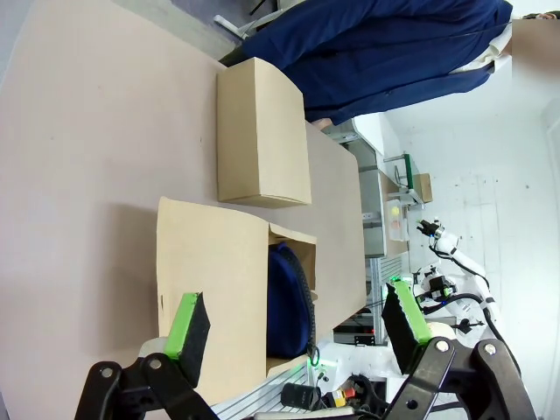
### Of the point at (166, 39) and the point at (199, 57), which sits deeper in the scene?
The point at (199, 57).

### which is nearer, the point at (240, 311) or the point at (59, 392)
The point at (59, 392).

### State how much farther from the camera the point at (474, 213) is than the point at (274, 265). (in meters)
Approximately 2.372 m.

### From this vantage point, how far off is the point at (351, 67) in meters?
Approximately 0.755 m.

